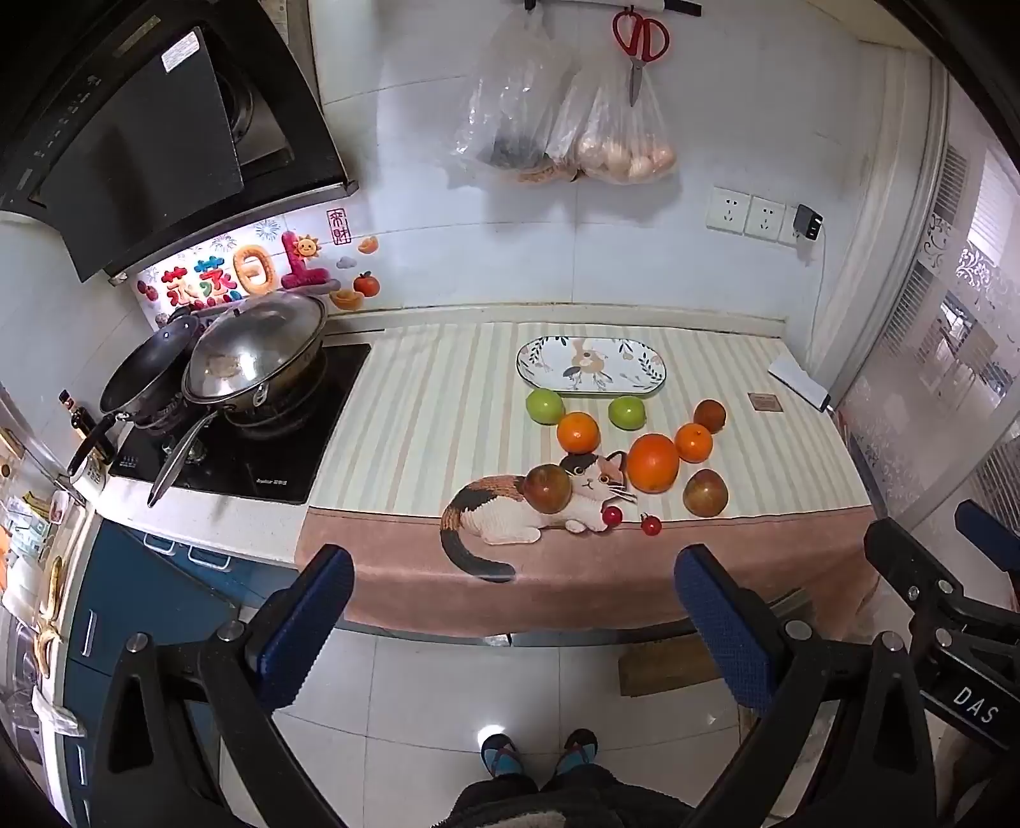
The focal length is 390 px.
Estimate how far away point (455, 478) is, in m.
0.584
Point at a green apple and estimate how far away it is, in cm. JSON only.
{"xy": [625, 409], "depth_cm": 60.8}
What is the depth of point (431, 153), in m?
0.558
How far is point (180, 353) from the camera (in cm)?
62.5
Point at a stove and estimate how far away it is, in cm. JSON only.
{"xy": [271, 461], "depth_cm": 60.5}
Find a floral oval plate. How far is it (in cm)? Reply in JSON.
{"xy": [558, 364], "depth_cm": 73.2}
